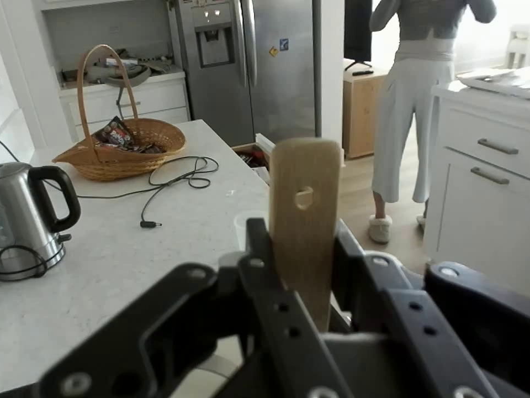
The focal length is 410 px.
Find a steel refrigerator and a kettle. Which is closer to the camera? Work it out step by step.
Steel refrigerator: pixel (246, 37), depth ≈ 258.1 cm
Kettle: pixel (15, 220), depth ≈ 69.9 cm
Compare the depths: 69.9 < 258.1
Closer: kettle
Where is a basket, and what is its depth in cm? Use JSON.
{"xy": [104, 163], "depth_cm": 106.3}
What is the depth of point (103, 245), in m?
0.811
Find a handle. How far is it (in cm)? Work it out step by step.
Location: (42, 173)
Edge pixels: (43, 166), (67, 228)
Size in pixels = √((67 − 43)² + (228 − 166)²) = 66 px
Actual size ≈ 12.3 cm
Depth = focal length × actual size / size in pixels = 410 × 12.3 / 66 = 76.4 cm
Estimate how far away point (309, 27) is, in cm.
270.0
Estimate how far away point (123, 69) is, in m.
1.183
